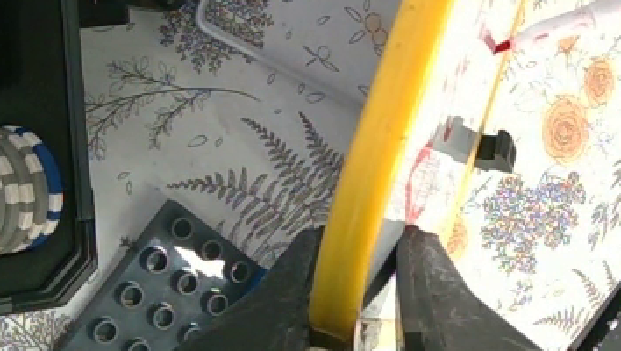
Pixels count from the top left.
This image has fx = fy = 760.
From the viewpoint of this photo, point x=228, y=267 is 32.1 centimetres away.
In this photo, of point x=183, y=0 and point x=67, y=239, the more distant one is point x=183, y=0.
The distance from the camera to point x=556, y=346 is 43.7 centimetres.
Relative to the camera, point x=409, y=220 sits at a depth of 12.5 centimetres.
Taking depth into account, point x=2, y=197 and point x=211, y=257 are 10.5 centimetres apart.
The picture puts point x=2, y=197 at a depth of 22.8 centimetres.
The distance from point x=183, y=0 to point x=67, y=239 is 10.6 centimetres.
